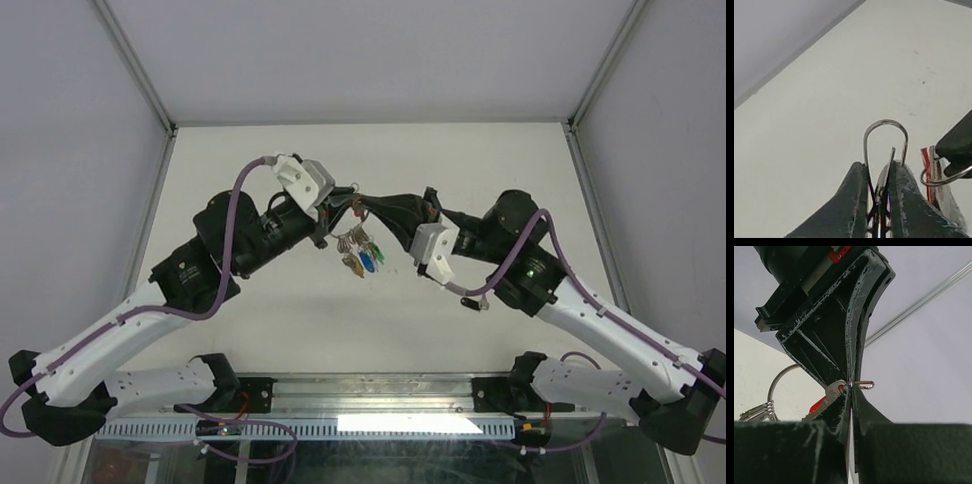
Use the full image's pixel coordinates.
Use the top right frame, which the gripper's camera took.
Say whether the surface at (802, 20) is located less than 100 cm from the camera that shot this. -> Yep
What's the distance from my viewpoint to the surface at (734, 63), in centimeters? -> 76.7 cm
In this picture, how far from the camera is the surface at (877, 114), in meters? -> 0.691 m
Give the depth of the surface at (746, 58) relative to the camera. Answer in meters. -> 0.783 m
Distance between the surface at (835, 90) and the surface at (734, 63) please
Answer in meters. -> 0.191 m
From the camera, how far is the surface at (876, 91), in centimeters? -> 72.7 cm
